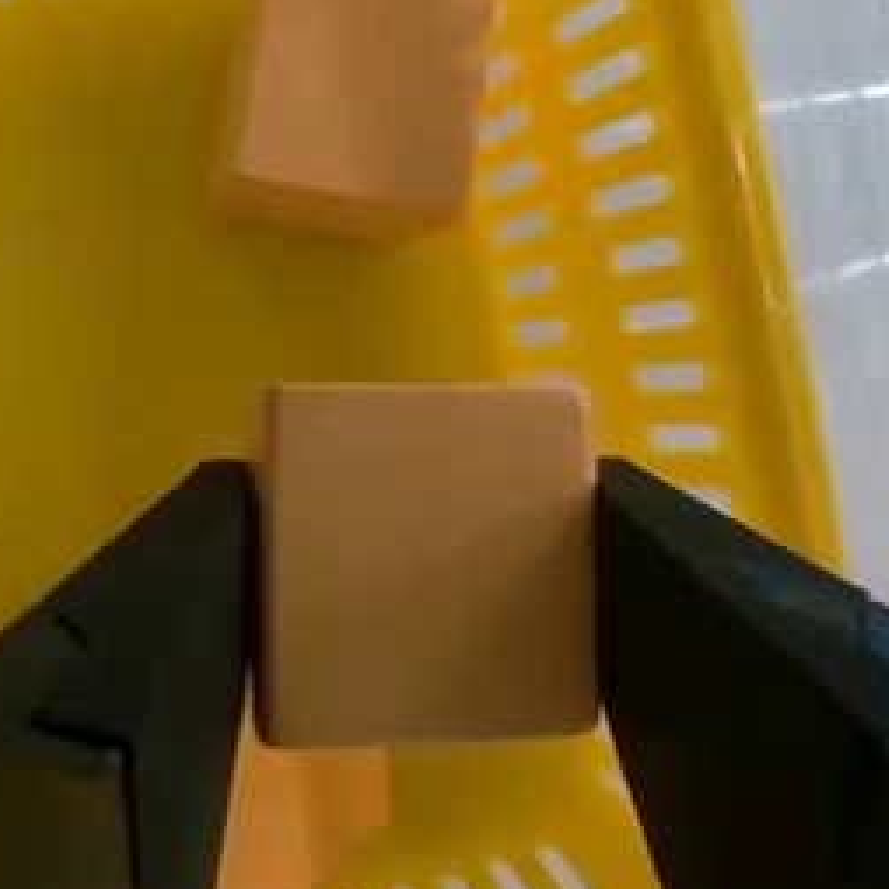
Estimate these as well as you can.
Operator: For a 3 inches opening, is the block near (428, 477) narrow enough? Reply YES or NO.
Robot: YES.
